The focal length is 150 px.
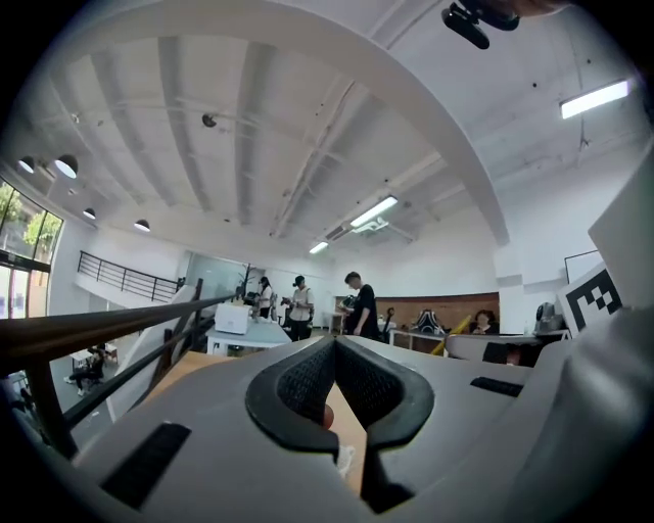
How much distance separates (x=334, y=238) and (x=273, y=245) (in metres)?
2.813

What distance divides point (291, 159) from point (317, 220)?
1989mm

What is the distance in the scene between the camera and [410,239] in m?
3.466

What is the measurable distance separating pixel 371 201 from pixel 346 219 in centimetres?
93.1

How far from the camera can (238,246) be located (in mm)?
5084

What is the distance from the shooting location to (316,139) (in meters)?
1.992

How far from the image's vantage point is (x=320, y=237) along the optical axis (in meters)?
5.118

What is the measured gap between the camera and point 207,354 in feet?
2.374

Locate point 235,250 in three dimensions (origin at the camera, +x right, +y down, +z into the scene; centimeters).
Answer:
(-341.1, -36.7, 502.4)

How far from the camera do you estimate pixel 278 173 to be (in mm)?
2823

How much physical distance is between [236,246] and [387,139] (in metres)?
5.455

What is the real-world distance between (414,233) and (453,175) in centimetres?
168.5

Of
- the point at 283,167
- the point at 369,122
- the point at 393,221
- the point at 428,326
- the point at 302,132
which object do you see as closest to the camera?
the point at 369,122

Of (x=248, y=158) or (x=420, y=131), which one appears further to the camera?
(x=248, y=158)

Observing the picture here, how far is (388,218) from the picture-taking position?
134.19 inches

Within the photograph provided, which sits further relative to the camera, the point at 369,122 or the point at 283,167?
the point at 283,167

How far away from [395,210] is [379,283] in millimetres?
2019

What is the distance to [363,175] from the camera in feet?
8.026

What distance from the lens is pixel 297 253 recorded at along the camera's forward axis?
5.957 meters

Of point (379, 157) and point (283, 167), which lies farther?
point (283, 167)

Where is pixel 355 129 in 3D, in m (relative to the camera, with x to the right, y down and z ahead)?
(0.343, -1.864, 1.778)

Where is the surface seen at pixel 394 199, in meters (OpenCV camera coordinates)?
(1.037, -0.993, 2.299)

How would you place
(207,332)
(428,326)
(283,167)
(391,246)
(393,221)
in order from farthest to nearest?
1. (391,246)
2. (393,221)
3. (283,167)
4. (428,326)
5. (207,332)
